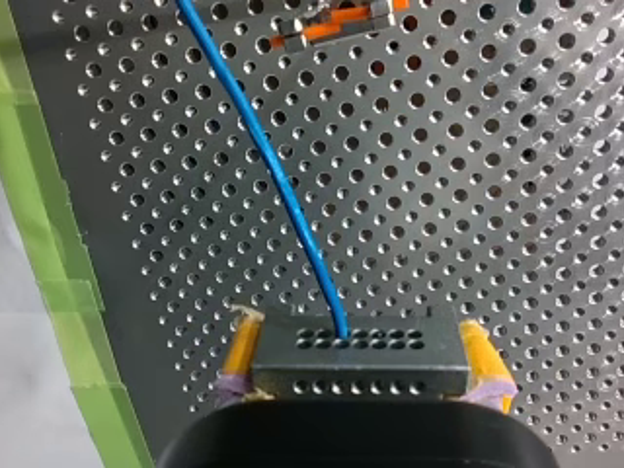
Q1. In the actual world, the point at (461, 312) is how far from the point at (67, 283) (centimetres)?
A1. 26.9

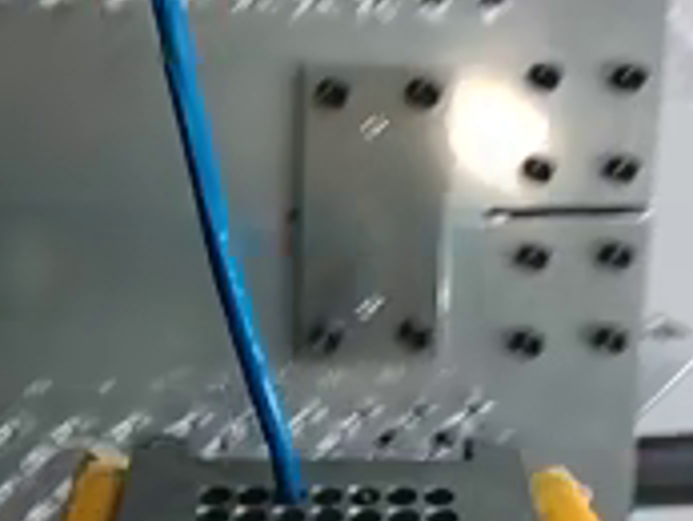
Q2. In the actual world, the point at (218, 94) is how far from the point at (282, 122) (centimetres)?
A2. 2.3

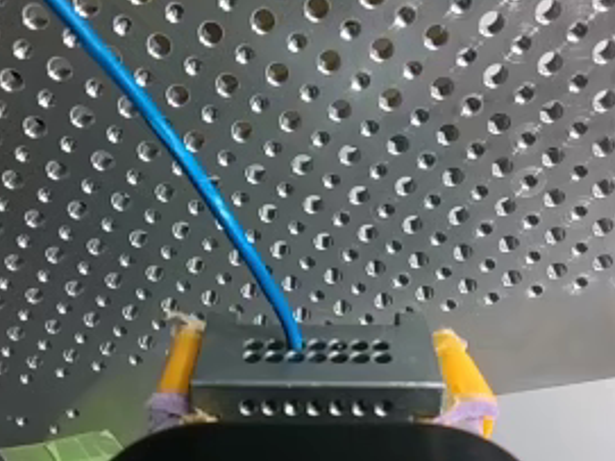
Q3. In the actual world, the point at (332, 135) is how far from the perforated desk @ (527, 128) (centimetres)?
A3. 7.7

